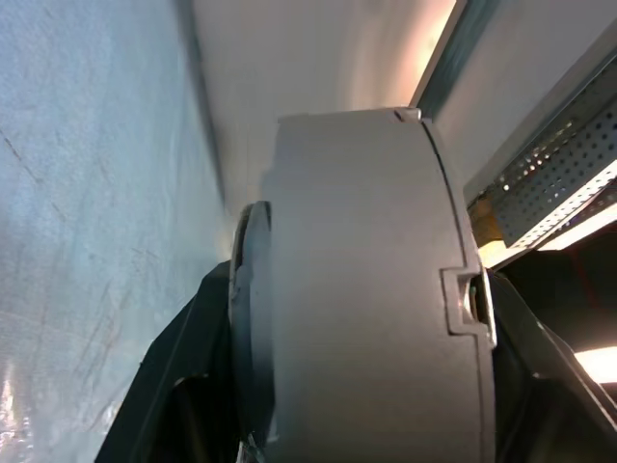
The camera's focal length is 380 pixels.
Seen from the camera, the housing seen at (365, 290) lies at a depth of 6 cm.
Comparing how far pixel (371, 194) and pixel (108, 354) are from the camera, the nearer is pixel (371, 194).
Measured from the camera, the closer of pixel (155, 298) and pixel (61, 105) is pixel (61, 105).
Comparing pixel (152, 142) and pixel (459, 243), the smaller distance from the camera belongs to pixel (459, 243).
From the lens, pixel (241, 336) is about 7 cm away.
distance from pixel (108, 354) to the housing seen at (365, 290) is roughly 25 cm
